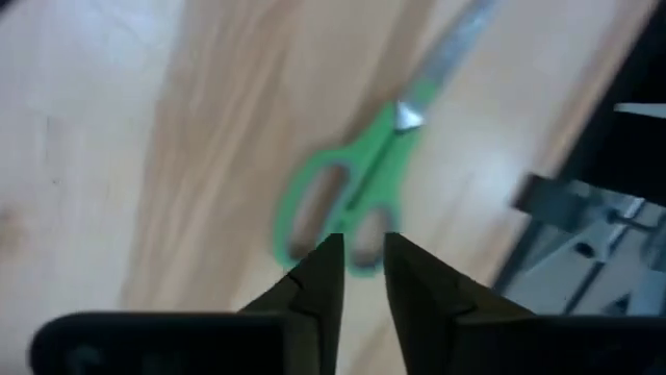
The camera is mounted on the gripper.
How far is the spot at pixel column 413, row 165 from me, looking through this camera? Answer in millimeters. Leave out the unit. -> 195
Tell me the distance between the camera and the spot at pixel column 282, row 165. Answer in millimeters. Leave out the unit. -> 175
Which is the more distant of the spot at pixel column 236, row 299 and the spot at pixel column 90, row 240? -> spot at pixel column 236, row 299
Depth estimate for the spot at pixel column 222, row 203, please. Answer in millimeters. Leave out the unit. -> 173
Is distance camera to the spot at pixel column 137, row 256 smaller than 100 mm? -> no
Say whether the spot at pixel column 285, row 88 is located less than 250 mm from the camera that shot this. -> yes
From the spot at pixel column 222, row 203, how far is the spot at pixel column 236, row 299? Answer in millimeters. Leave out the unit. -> 59
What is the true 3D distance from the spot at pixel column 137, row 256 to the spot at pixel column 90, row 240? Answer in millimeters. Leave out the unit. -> 23
